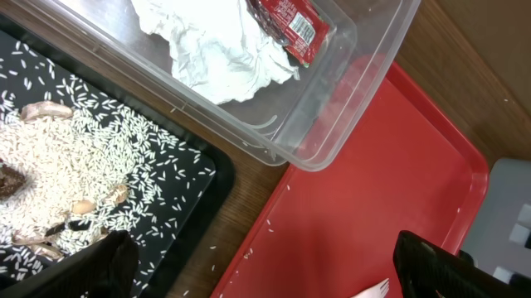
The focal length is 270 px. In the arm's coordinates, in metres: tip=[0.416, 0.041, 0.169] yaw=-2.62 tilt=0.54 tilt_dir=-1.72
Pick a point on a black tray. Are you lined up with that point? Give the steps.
Black tray: at (205, 194)
Spot straight below the gripper: (200, 176)
Offset right in the image ≈ 0.004 m
Offset up in the image ≈ -0.017 m
Image right, in the arm's axes = (cos(yaw), sin(yaw)) = (cos(-2.62), sin(-2.62)) = (-0.867, -0.498)
Image up, in the arm's axes = (-sin(yaw), cos(yaw)) = (0.498, -0.867)
Move = offset right * image right + offset up * image up = 0.004 * (-0.867, -0.498) + (-0.017) * (0.498, -0.867) = (-0.012, 0.013) m
New position = tip + move = (0.416, 0.041) + (-0.012, 0.013) = (0.404, 0.054) m
Length of the move = sqrt((-0.012)^2 + 0.013^2) = 0.018 m
Lined up (within 0.02 m)? 0.018 < 0.02, so yes
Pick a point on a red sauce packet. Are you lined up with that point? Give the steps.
Red sauce packet: at (294, 15)
Spot straight below the gripper: (200, 176)
Offset right in the image ≈ 0.086 m
Offset up in the image ≈ 0.160 m
Image right, in the arm's axes = (cos(yaw), sin(yaw)) = (cos(-2.62), sin(-2.62)) = (-0.867, -0.498)
Image up, in the arm's axes = (-sin(yaw), cos(yaw)) = (0.498, -0.867)
Move = offset right * image right + offset up * image up = 0.086 * (-0.867, -0.498) + 0.160 * (0.498, -0.867) = (0.005, -0.182) m
New position = tip + move = (0.416, 0.041) + (0.005, -0.182) = (0.421, -0.141) m
Length of the move = sqrt(0.005^2 + (-0.182)^2) = 0.182 m
Lined up (within 0.02 m)? 0.182 >= 0.02, so no
